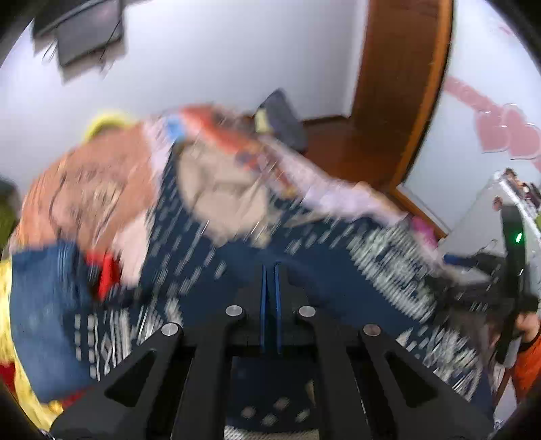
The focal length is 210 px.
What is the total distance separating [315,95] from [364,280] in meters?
1.78

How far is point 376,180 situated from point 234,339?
145.0 centimetres

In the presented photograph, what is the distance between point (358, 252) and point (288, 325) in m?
0.21

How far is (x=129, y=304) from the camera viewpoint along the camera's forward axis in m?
0.19

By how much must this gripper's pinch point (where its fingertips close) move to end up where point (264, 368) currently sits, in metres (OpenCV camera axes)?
(-0.006, 0.114, 0.036)

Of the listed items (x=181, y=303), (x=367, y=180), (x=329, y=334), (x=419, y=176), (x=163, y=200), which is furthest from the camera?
(x=367, y=180)

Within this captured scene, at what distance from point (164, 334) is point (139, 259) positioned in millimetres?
258

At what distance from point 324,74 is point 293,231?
69.80 inches

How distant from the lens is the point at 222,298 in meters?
0.21

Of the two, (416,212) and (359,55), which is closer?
(416,212)

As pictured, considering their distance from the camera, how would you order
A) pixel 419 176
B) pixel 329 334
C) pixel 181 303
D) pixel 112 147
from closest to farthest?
pixel 329 334 → pixel 181 303 → pixel 112 147 → pixel 419 176

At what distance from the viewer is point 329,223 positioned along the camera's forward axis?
0.29 meters

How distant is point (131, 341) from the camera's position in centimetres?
15.5

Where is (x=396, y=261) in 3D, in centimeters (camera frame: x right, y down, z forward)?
(16.5, 5.8, 23.3)

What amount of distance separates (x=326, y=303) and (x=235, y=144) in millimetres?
431

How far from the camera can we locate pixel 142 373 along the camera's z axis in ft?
0.14

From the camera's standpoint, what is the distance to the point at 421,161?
903 mm

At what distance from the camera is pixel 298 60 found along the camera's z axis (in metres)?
1.24

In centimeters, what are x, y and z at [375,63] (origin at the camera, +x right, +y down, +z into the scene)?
(91.8, -135.0, 127.0)

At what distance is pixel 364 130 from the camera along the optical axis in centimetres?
175.0

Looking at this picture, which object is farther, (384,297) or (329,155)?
(329,155)

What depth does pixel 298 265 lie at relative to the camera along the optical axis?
0.24m

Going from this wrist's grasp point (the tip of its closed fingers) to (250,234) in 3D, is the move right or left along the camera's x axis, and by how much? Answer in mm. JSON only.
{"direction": "left", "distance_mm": 26}

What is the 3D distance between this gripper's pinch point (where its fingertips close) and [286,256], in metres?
0.12

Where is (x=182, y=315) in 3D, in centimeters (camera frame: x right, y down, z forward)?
(-9.6, 10.5, 19.2)

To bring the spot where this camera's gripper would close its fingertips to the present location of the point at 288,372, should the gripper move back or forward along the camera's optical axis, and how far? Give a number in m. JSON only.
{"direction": "forward", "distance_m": 0.033}

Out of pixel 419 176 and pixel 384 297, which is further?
pixel 419 176
